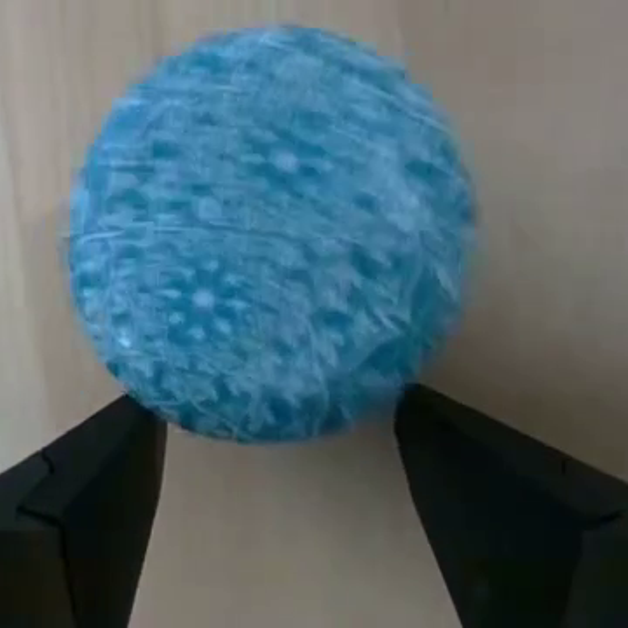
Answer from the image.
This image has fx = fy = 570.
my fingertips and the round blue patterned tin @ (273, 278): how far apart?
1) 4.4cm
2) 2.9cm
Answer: 1) 4.4cm
